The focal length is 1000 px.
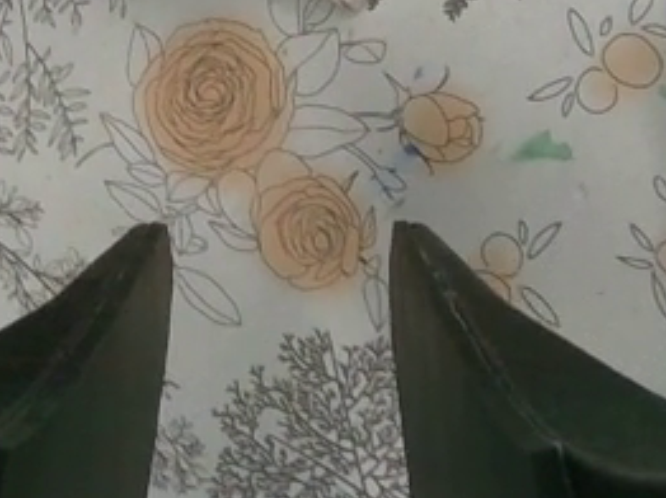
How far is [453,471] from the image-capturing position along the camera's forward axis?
9.5 centimetres

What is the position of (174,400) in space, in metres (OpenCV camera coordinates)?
(-0.039, 0.036, 0.250)

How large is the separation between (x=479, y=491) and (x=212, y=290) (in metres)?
0.169

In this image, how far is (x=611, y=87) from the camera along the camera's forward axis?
21.7 cm

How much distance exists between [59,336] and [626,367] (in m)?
0.151

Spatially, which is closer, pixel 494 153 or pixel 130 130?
pixel 494 153

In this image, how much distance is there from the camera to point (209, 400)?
247mm

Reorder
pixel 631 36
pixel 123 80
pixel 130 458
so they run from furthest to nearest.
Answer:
1. pixel 123 80
2. pixel 631 36
3. pixel 130 458

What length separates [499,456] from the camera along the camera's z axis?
0.244ft

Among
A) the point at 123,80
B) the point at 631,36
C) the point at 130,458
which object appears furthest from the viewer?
the point at 123,80

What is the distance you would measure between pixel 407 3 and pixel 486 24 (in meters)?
0.019

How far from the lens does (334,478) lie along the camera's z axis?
0.785 ft

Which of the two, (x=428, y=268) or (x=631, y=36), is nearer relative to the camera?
(x=428, y=268)

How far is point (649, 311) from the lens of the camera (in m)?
0.218

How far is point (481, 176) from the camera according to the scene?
226 millimetres

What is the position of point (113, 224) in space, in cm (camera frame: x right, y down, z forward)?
(-5.6, -0.6, 25.3)

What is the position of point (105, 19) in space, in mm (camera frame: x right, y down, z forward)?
(-59, -59, 251)

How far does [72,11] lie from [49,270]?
0.068m

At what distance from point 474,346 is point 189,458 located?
0.537 feet

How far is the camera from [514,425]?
7.9 cm

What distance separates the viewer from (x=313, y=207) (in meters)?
0.238
